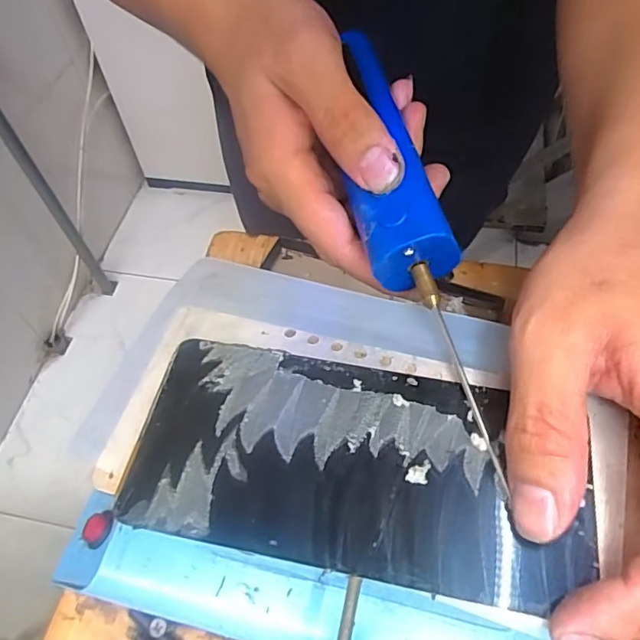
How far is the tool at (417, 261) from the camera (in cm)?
21.6
